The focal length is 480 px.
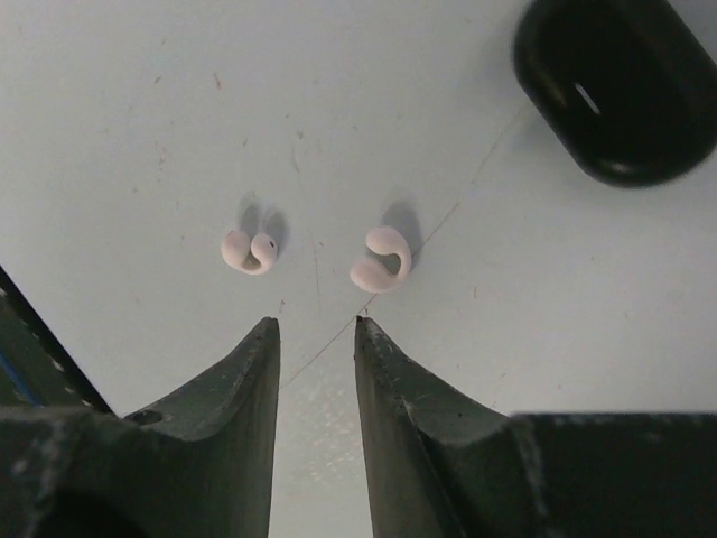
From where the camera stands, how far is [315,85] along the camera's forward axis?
19.8cm

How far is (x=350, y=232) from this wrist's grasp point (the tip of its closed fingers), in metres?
0.07

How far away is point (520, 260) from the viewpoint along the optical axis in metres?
0.18

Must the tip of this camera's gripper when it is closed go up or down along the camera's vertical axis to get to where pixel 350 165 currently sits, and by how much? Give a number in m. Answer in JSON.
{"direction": "up", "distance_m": 0.061}

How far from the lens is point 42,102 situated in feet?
0.89

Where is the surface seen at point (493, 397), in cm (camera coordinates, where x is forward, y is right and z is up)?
(20.4, 5.5, -5.3)

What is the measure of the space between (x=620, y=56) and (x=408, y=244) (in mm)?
95

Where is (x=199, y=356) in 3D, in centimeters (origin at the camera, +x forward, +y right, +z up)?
(27.4, -9.3, -5.1)

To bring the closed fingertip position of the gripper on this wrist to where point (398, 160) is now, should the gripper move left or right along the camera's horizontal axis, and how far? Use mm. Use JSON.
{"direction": "right", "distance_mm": 28}

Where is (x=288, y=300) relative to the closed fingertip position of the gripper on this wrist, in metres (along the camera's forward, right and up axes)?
(0.087, -0.022, 0.002)

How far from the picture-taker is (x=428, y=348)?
0.691 feet

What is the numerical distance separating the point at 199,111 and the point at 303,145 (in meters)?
0.06

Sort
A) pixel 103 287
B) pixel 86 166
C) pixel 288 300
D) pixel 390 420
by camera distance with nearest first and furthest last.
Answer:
pixel 390 420, pixel 288 300, pixel 86 166, pixel 103 287

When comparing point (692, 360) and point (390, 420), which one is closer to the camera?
point (390, 420)

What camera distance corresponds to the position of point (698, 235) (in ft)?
0.52

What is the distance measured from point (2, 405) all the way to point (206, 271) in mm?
296

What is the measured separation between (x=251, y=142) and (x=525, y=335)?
144mm

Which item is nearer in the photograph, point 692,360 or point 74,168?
point 692,360

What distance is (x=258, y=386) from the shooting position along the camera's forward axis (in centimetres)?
9.0

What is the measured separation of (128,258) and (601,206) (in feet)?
0.80

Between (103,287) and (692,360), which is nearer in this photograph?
(692,360)

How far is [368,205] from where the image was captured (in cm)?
20.4

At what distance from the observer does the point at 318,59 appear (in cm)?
19.4

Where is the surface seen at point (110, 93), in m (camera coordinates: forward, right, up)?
(0.246, -0.133, 0.094)

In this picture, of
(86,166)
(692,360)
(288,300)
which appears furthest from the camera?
(86,166)

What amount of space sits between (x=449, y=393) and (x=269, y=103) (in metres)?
0.16

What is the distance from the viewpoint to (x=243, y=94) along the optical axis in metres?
0.21
